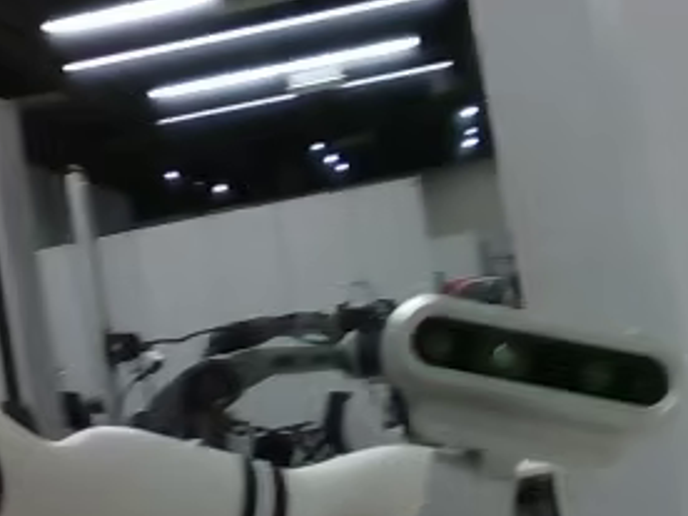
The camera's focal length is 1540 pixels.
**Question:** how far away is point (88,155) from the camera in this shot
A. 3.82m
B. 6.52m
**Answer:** B. 6.52m

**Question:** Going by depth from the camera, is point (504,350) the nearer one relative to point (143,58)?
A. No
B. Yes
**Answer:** B. Yes

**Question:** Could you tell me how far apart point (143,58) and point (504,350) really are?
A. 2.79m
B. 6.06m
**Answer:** B. 6.06m

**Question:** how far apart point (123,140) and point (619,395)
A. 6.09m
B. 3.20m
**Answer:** A. 6.09m

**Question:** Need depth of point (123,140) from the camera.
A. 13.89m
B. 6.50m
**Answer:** B. 6.50m

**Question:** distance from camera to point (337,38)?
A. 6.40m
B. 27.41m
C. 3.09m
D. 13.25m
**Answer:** A. 6.40m

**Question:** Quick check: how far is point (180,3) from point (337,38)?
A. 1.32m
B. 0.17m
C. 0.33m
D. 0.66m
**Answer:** D. 0.66m

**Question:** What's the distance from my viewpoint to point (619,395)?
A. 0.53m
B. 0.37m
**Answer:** A. 0.53m

